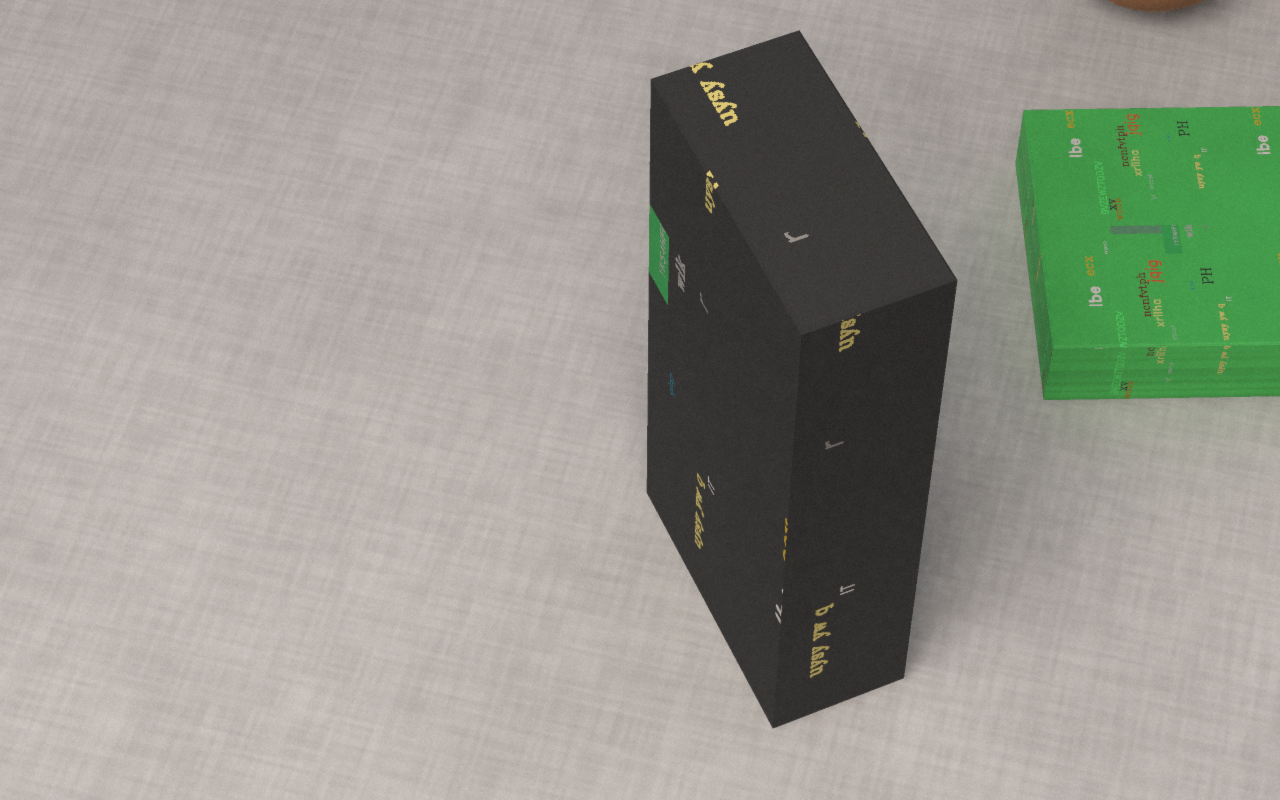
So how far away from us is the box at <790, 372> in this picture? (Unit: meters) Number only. 0.738
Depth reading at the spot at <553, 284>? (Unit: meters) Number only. 0.950
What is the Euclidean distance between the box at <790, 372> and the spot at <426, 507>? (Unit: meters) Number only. 0.194
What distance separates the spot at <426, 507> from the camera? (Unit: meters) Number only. 0.903
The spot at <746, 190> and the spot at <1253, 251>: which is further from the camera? spot at <1253, 251>
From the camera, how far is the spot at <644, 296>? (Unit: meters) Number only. 0.947
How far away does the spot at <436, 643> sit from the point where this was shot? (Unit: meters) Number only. 0.877
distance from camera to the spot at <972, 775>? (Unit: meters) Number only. 0.853
